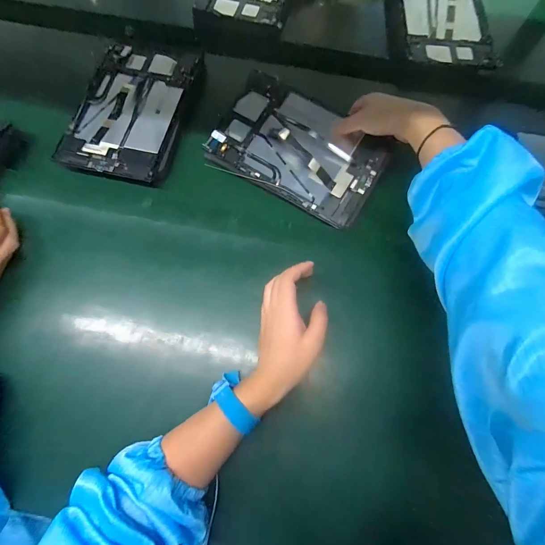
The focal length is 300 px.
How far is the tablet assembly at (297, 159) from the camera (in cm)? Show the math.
Edge pixels: (225, 113), (369, 194)
Physical span: about 24.0 cm
Span in pixels = sqrt((369 - 225)^2 + (194 - 113)^2) = 165 px
Distance from the camera = focal length * physical span / span in pixels = 300 * 24.0 / 165 = 43.6 cm
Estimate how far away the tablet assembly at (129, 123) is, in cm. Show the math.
Edge pixels: (159, 48), (107, 176)
Physical span: about 21.2 cm
Span in pixels = sqrt((159 - 107)^2 + (176 - 48)^2) = 138 px
Distance from the camera = focal length * physical span / span in pixels = 300 * 21.2 / 138 = 46.1 cm
